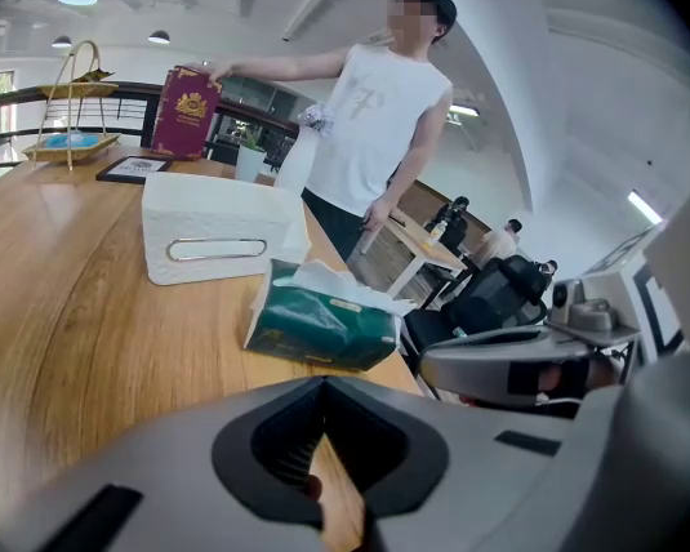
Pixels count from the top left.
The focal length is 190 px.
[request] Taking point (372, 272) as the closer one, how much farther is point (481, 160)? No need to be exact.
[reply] Looks like 36 inches.
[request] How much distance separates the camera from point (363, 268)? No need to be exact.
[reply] I'd estimate 91 inches.
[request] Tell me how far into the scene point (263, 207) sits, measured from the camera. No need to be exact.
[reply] Close to 10 inches.
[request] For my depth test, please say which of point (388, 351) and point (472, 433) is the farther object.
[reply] Point (388, 351) is further.
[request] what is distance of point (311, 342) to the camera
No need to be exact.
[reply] Roughly 7 inches from the viewpoint.
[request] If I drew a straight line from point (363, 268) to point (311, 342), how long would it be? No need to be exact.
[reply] Roughly 84 inches in a straight line.
